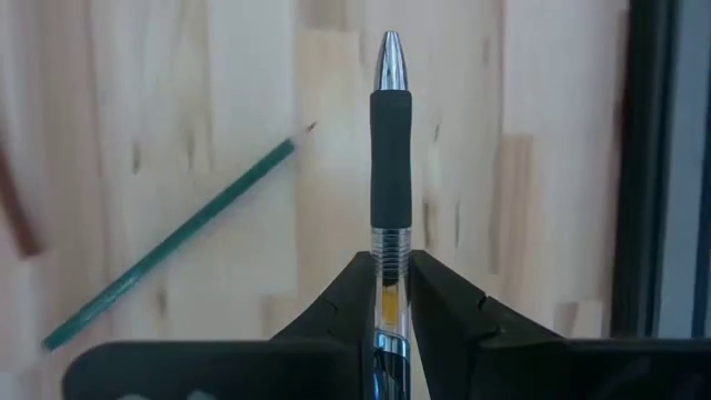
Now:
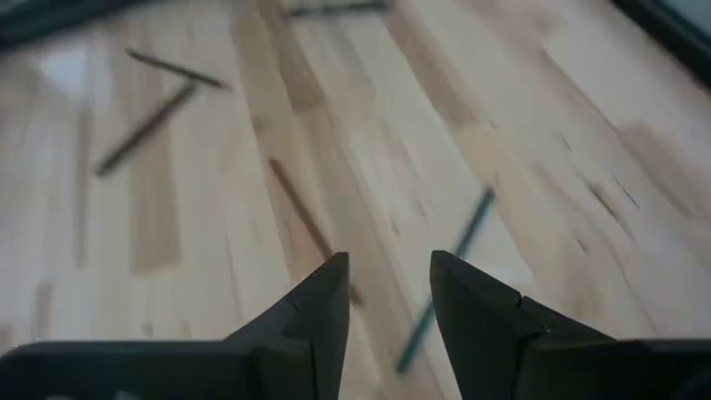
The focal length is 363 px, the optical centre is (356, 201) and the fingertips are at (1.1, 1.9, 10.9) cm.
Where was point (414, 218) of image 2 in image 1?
[174, 155]
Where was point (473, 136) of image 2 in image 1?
[328, 46]
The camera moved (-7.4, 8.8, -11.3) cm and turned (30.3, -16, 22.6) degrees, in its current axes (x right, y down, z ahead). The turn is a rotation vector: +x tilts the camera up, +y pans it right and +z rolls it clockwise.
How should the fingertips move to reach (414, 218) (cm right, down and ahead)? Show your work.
Match in image 1: (174, 155)
Lens distortion: small
Corrected for the turn = (174, 155) rotated by (-30.3, 16, -22.6) degrees = (309, 405)
Disparity in y = 405 - 218 = 187 px
Pixels from centre = 405 - 201 = 204 px
Depth = (focal length × move down - pixels from centre × move ahead) / disparity = (363 × 8.8 - 204 × (-11.3)) / 187 = (3194.4 - (-2305.2)) / 187 = 5499.6 / 187 = 29.4 cm
Right of the camera = (x - centre x) × depth / focal length = (414 - 356) × 29.4 / 363 = 4.7 cm
Down from the camera = (y - centre y) × depth / focal length = (218 - 201) × 29.4 / 363 = 1.4 cm
Offset = (right, down, depth) - fingertips = (4.7, 1.4, 29.4) - (1.1, 1.9, 10.9) = (3.6, -0.5, 18.5) cm
If I closed now, would that point be between the fingertips? no
